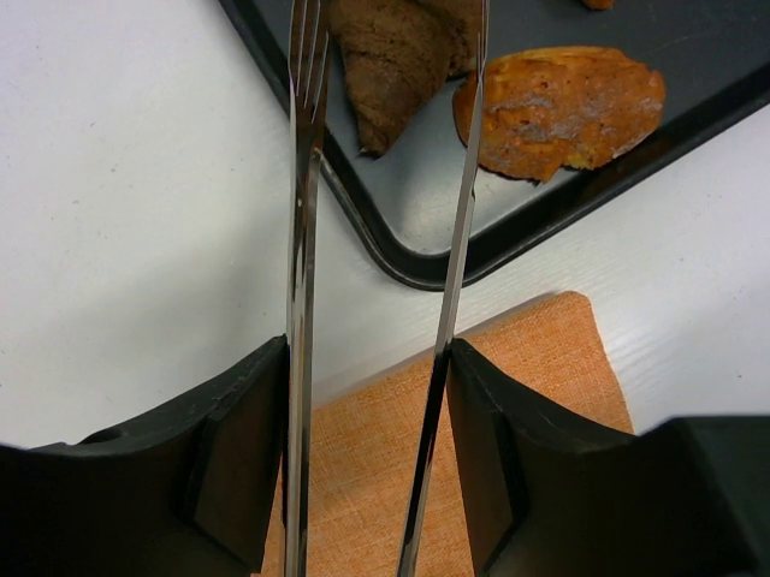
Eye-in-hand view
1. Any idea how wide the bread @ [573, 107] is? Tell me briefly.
A grasp on the bread @ [573, 107] requires a jaw opening of about 2.2 inches.
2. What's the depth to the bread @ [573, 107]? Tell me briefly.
In this image, the depth of the bread @ [573, 107] is roughly 8.3 inches.
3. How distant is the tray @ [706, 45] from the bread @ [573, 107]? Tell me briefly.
The Euclidean distance from the bread @ [573, 107] to the tray @ [706, 45] measures 4.1 inches.
